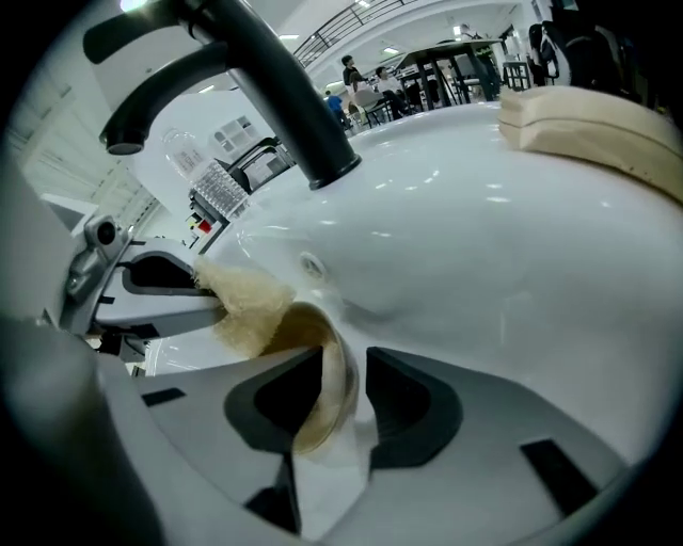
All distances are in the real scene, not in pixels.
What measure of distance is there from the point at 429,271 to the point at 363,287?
1.62 inches

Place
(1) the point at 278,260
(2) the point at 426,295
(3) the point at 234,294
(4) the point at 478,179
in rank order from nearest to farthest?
(4) the point at 478,179, (2) the point at 426,295, (3) the point at 234,294, (1) the point at 278,260

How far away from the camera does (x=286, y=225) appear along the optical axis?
0.410ft

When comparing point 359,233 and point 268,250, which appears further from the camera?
point 268,250

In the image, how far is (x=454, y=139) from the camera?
0.196ft

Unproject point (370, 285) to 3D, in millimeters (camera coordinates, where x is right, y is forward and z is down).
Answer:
(16, 89, 9)

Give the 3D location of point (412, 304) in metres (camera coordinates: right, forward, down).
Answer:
(0.036, 0.076, 0.017)

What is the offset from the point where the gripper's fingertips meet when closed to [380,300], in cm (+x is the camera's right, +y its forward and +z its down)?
(2.9, -1.6, -3.5)

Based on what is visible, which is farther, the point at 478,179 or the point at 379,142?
the point at 379,142

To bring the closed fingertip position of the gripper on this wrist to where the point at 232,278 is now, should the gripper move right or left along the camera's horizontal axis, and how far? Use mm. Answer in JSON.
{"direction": "left", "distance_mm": 64}

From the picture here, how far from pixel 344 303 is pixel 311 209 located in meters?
0.071

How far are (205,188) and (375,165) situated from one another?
12.23 inches

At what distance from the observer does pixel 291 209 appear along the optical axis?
0.405ft

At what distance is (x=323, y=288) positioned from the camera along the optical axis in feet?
0.410

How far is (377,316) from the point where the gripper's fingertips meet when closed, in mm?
38

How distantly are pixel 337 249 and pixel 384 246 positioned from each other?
0.096ft

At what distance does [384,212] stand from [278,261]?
5.04 inches

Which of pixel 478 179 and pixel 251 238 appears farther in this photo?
pixel 251 238

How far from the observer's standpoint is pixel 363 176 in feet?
0.287

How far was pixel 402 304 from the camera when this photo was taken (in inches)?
3.19

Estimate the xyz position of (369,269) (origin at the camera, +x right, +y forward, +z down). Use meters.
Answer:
(0.015, 0.083, 0.000)

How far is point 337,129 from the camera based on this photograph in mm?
85

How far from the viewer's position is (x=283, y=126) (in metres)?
0.077

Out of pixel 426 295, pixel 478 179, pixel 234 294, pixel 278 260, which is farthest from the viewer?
pixel 278 260

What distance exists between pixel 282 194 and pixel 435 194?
0.166m

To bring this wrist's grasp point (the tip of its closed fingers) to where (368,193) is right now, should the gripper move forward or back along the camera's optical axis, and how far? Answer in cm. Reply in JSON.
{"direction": "back", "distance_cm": 2.8}

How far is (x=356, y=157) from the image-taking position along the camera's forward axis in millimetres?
100
